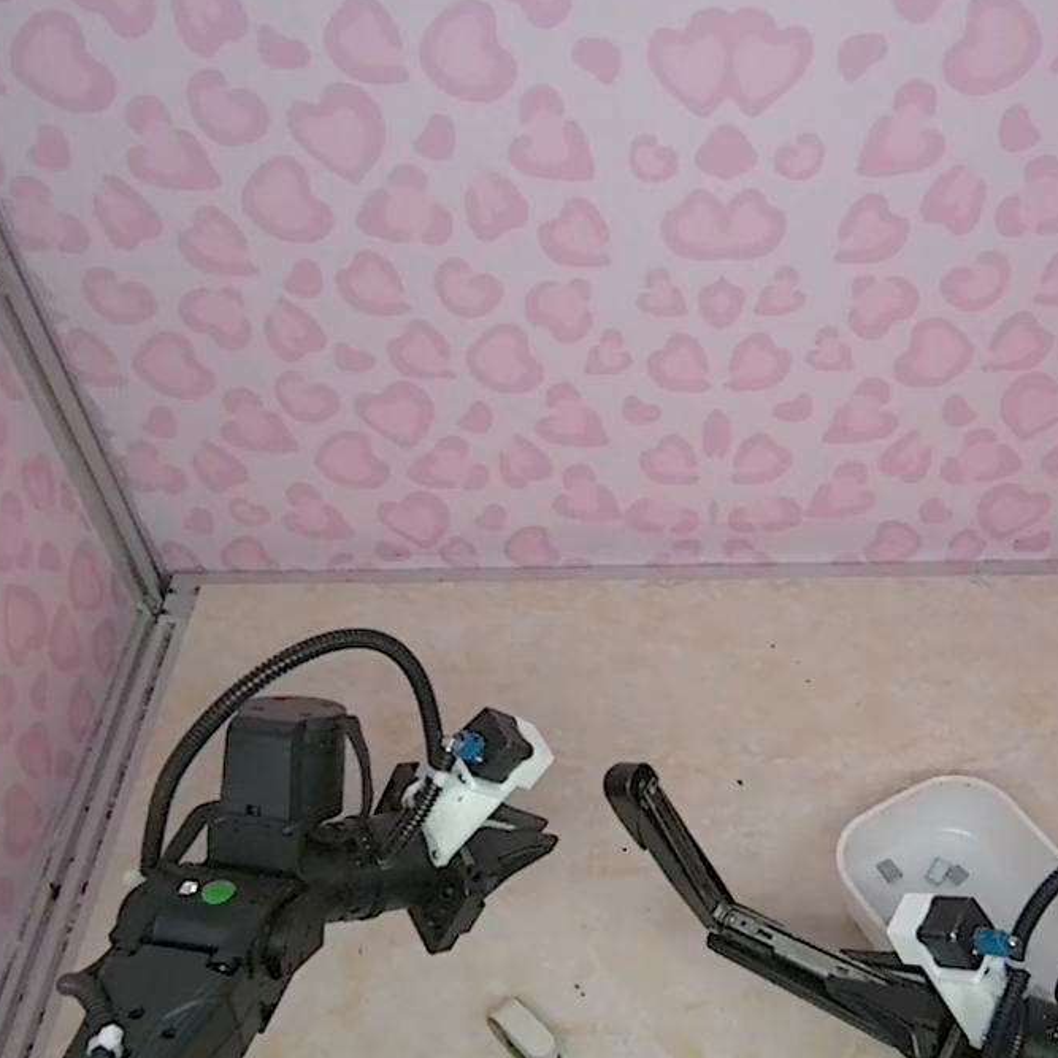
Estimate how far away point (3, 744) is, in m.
1.030
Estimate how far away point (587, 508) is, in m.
1.203
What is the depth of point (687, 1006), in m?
0.939
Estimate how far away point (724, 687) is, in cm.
113.8
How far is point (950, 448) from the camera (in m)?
1.155
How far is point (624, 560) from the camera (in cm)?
125.6
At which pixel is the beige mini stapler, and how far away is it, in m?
(513, 1022), 0.896 m
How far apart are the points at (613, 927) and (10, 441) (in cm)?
66.8
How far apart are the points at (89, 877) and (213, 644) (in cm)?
26.1
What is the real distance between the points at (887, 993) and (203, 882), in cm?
39.6
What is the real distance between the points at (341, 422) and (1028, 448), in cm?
66.2
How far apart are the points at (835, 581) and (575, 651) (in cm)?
28.2
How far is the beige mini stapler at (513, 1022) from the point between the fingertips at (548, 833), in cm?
20.2
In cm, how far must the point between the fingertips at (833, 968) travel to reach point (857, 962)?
1.8
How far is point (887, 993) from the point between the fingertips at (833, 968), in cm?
5.3
